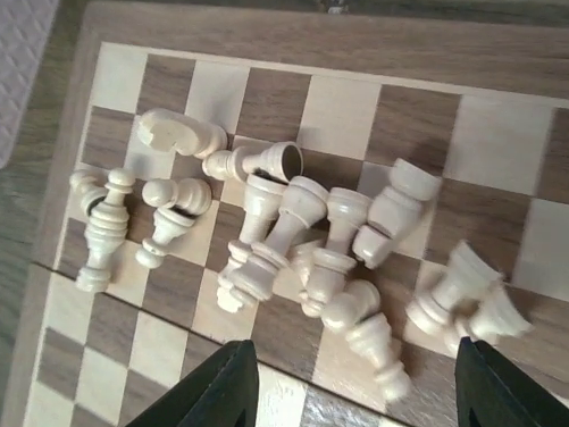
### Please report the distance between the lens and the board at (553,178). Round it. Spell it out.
Fourteen centimetres

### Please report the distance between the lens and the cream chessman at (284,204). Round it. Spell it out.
Sixteen centimetres

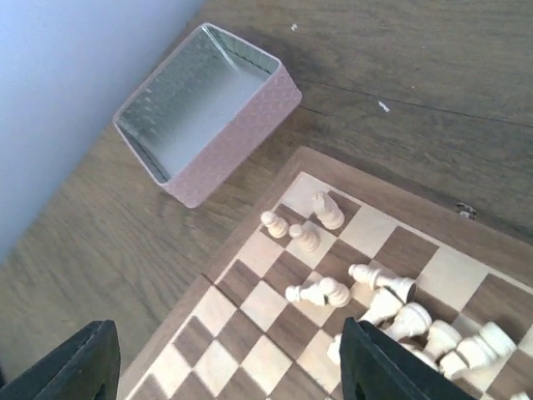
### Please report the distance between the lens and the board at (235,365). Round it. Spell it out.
Thirty centimetres

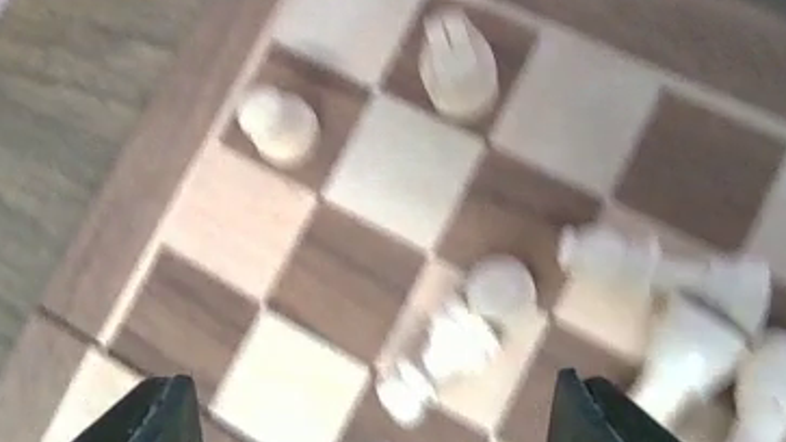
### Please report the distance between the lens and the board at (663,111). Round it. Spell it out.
Twenty centimetres

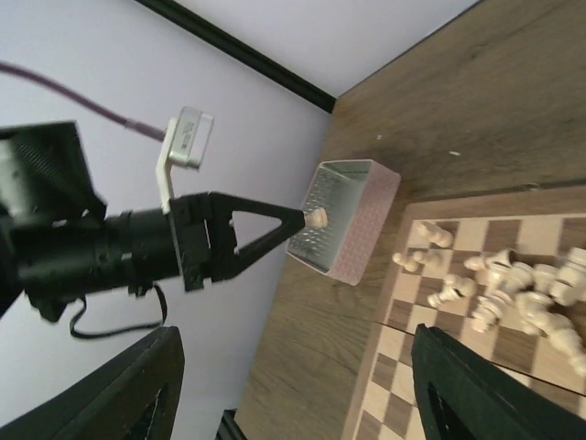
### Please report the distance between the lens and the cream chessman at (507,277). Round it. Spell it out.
Twenty-seven centimetres

